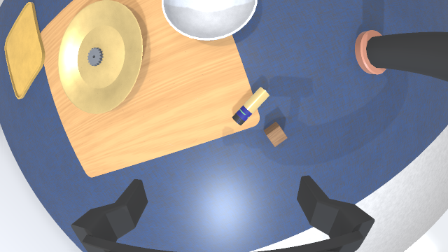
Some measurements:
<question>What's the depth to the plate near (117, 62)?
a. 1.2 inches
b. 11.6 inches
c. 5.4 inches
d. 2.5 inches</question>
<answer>b.</answer>
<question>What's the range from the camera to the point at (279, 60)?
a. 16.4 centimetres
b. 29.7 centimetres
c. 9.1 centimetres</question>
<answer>b.</answer>
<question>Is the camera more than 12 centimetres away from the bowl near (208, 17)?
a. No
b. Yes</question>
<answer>b.</answer>
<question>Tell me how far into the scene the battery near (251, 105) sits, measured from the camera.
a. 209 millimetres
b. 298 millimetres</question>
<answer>b.</answer>
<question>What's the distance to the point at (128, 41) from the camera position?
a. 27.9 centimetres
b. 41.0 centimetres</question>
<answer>a.</answer>
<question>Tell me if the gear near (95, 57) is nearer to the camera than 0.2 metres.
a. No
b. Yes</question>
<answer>a.</answer>
